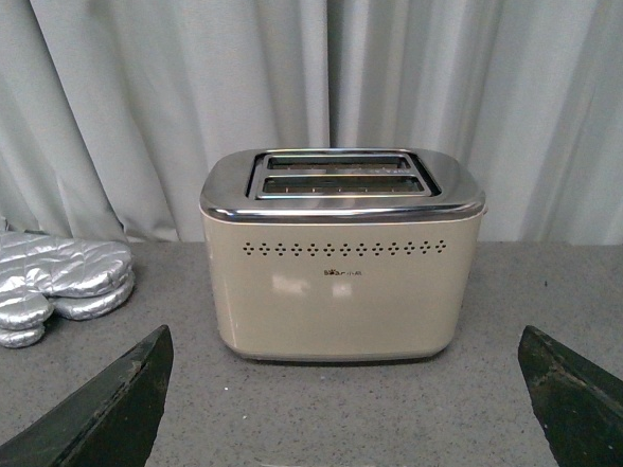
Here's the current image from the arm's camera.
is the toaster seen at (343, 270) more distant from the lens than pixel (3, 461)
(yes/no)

Yes.

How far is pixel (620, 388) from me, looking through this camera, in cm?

7.7 centimetres.

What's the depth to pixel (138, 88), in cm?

56.0 centimetres.

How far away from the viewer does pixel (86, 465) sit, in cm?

6.5 centimetres.

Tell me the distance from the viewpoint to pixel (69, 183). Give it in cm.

58.1 centimetres.

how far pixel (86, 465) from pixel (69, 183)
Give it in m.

0.608 metres.

